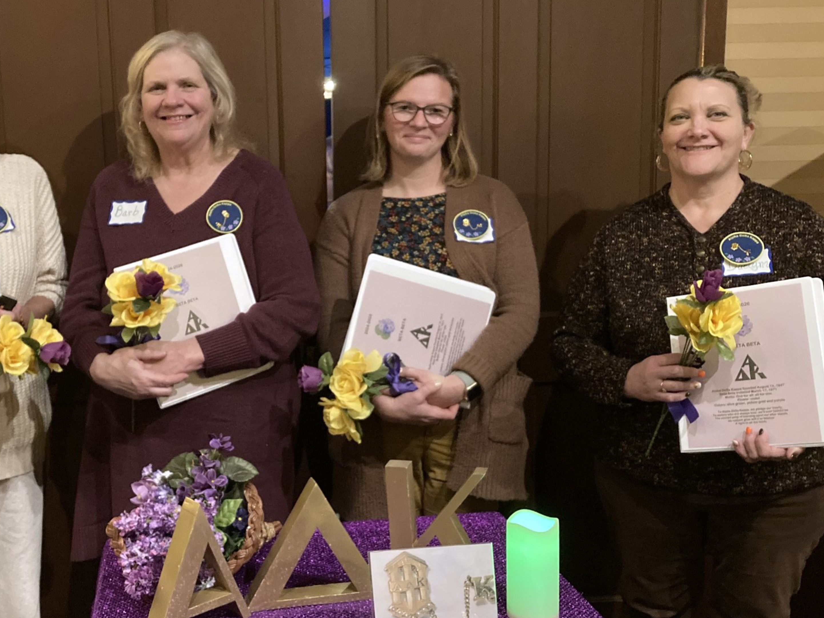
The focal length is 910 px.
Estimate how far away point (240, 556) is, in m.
1.673
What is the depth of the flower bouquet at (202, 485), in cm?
162.2
